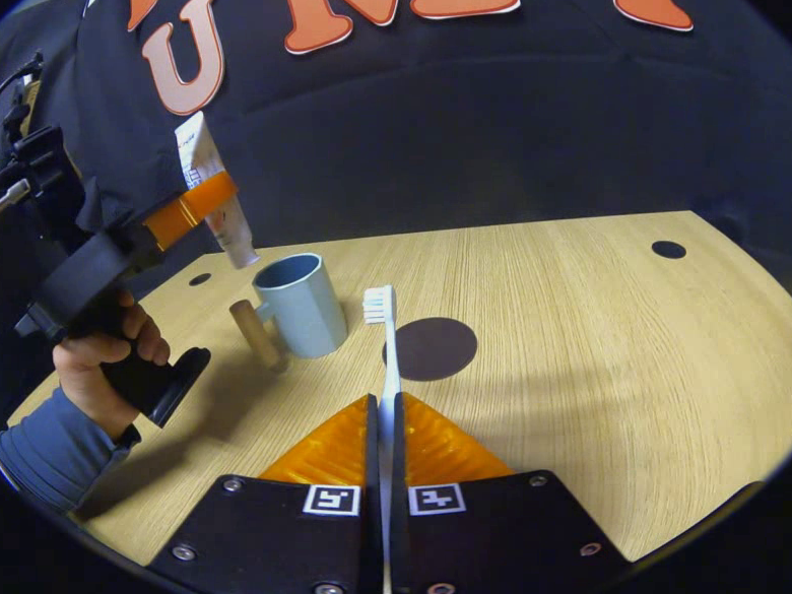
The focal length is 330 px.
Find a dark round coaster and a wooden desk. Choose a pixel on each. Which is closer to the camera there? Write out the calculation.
Dark round coaster: pixel (434, 347), depth ≈ 29.8 cm
Wooden desk: pixel (590, 340), depth ≈ 24.9 cm
Depths: 24.9 < 29.8
Closer to the camera: wooden desk
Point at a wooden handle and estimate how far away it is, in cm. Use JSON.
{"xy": [255, 333], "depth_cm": 28.2}
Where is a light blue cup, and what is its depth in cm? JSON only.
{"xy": [301, 305], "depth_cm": 29.4}
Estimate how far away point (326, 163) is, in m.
0.519
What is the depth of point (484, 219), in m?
0.515
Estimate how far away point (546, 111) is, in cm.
36.4
